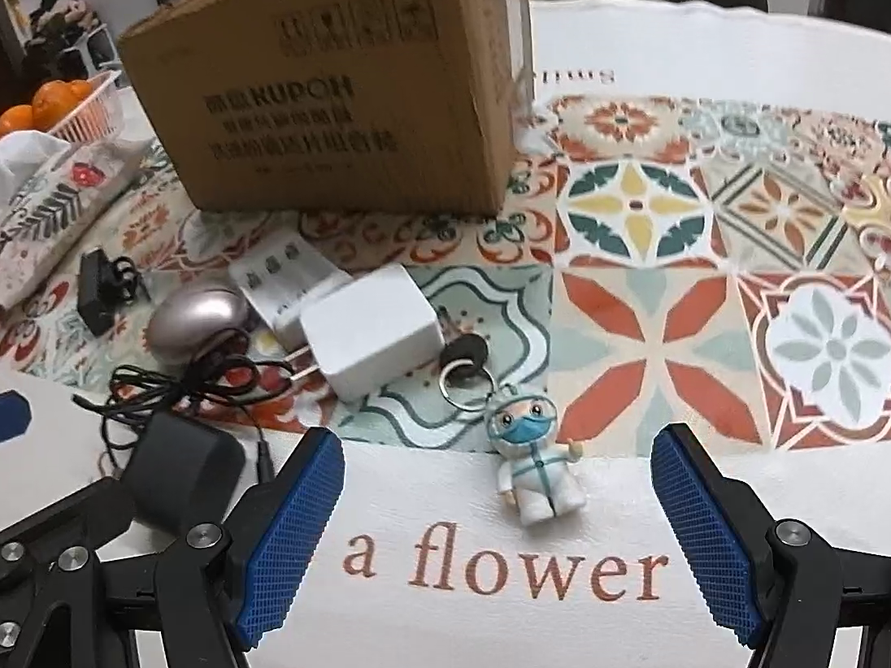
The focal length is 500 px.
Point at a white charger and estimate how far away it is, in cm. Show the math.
Pixel: (376, 329)
Opposite edges: (314, 362), (428, 301)
Span in pixels = √((428 - 314)² + (362 - 301)²) = 129 px
Actual span ≈ 5.4 cm
Depth = focal length · actual span / span in pixels = 500 · 5.4 / 129 = 20.9 cm
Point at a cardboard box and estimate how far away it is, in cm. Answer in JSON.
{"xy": [349, 72], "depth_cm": 21.3}
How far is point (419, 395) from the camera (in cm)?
20.6
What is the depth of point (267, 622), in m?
0.065
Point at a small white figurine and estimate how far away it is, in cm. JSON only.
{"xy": [535, 479], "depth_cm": 16.0}
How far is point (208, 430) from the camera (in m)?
0.175
